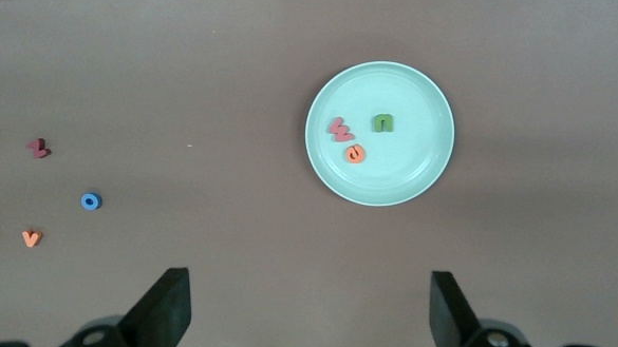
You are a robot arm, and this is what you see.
Query: What lateral offset do the fingertips have to make up to be aligned with the green plate at column 416, row 161?
1) right by 121 millimeters
2) left by 121 millimeters
Result: 1
Query: Robot self-check: advance 950 millimeters in gripper direction; still short of the green plate at column 416, row 161?
1) Yes
2) No
Result: 2
